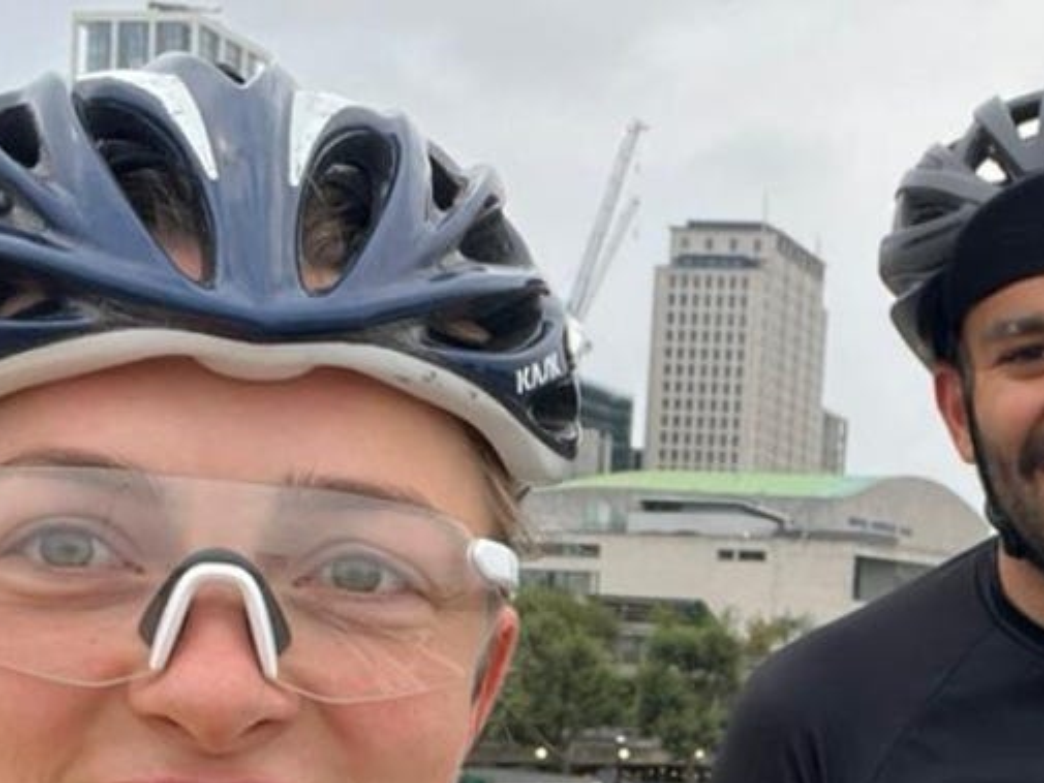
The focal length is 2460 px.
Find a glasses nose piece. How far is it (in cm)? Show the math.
Location: (185, 593)
Opposite edges: (147, 606), (282, 610)
Size in pixels = sqrt((282 - 147)^2 + (610 - 606)^2) = 135 px
Real size ≈ 3.3 cm
Distance = focal length * real size / size in pixels = 2460 * 3.3 / 135 = 60.1 cm
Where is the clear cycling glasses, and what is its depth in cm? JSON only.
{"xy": [187, 552], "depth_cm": 62.0}
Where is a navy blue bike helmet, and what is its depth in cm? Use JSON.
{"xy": [244, 304], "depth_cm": 61.4}
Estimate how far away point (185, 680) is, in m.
0.605
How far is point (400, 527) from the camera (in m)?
0.645
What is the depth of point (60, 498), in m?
0.621
